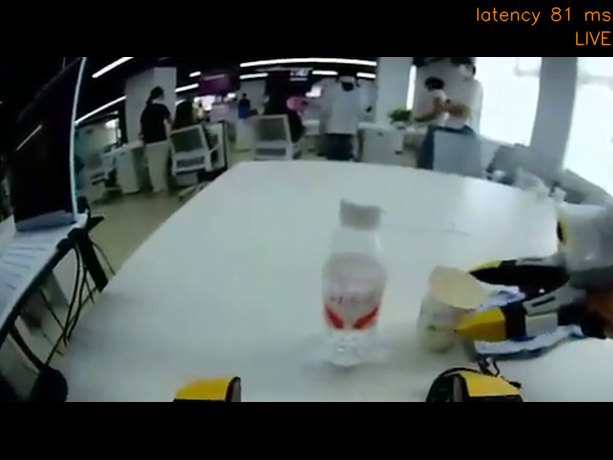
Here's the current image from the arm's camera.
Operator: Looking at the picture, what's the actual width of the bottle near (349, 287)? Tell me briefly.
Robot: Somewhere near 2.1 inches.
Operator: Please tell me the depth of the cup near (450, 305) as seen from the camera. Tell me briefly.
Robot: I'd estimate 9.6 inches.
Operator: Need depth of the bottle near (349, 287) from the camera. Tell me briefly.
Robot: About 8.0 inches from the camera.
